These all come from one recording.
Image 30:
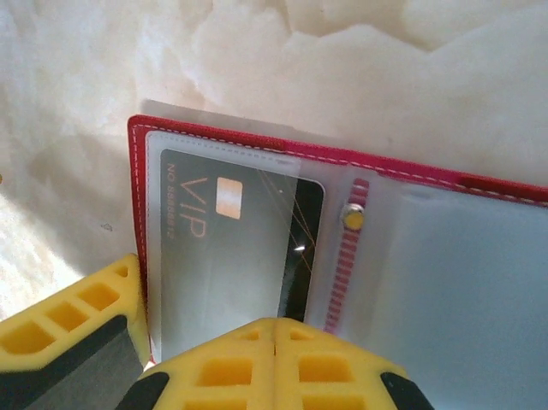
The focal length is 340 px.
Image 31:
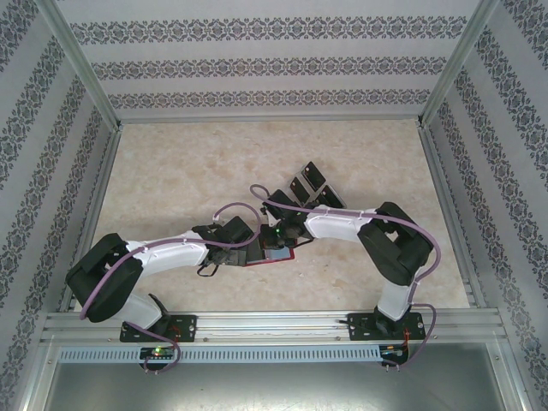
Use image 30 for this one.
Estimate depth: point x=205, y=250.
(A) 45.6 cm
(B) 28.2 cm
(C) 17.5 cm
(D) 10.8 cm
D
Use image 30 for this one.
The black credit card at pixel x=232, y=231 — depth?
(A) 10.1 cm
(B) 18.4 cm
A
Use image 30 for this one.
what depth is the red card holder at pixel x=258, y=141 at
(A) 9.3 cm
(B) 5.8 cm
A
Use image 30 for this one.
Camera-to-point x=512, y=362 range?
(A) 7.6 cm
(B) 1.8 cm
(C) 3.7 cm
A
